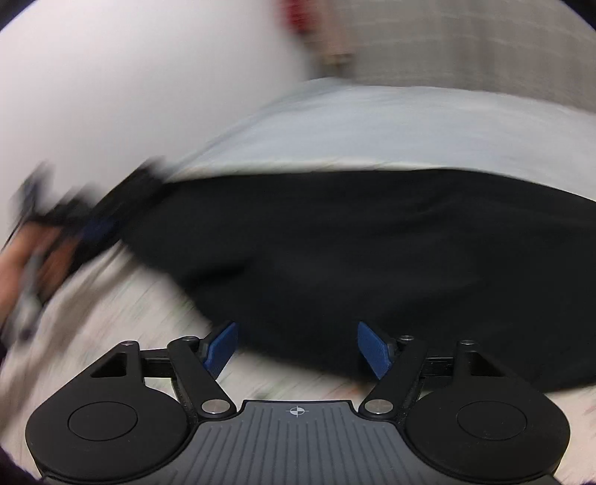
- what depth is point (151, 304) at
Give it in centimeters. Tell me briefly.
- 31.4 centimetres or so.
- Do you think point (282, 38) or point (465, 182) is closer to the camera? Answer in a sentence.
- It's point (465, 182).
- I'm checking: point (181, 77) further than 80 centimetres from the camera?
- yep
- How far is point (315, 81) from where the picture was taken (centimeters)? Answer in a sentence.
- I'd say 112.4 centimetres.
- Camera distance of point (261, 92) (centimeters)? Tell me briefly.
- Around 164.6 centimetres.
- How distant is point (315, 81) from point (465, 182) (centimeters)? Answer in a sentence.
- They're about 111.7 centimetres apart.
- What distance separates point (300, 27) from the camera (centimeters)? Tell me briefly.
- Somewhere near 158.7 centimetres.
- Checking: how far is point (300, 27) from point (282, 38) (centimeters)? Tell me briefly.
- About 17.8 centimetres apart.
